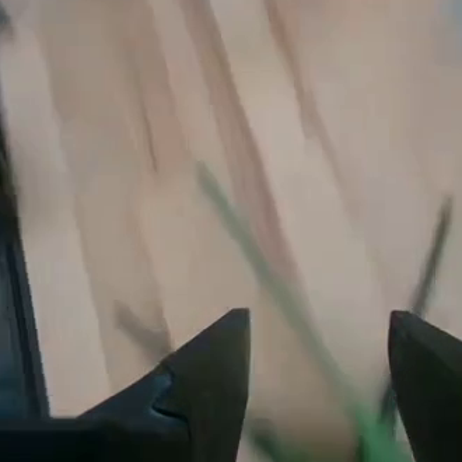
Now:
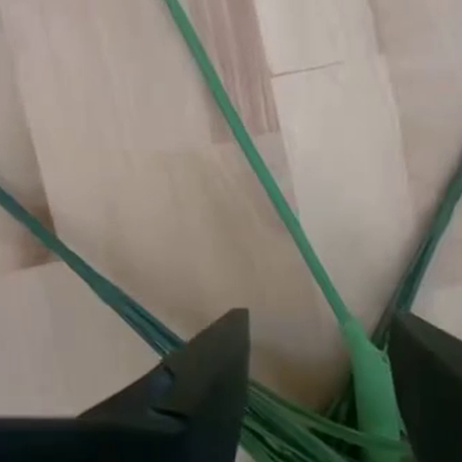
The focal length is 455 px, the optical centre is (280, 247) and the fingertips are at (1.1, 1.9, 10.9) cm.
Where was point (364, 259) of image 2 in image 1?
[363, 358]
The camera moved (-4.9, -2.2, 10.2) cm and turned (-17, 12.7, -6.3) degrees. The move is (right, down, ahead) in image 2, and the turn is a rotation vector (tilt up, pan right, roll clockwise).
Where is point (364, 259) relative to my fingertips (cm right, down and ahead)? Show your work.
Match in image 1: (363, 358)
Lens distortion: small
With the camera's turn undone = (363, 358) rotated by (17, -12.7, 6.3) degrees = (255, 223)
Shift in x = 255 - 364 = -109 px
Pixels from centre = 255 - 280 = -25 px
Depth = (focal length · move right - pixels from centre · move ahead) / shift = (455 · (-4.9) - (-25) · 10.2) / (-109) = (-2229.5 - (-255)) / (-109) = -1974.5 / (-109) = 18.1 cm
Right of the camera = (x - centre x) · depth / focal length = (364 - 280) · 18.1 / 455 = 3.3 cm
Down from the camera = (y - centre y) · depth / focal length = (259 - 247) · 18.1 / 455 = 0.5 cm
From the fingertips = (right, down, depth) - fingertips = (3.3, 0.5, 18.1) - (1.1, 1.9, 10.9) = (2.2, -1.4, 7.2) cm
Between the fingers? no
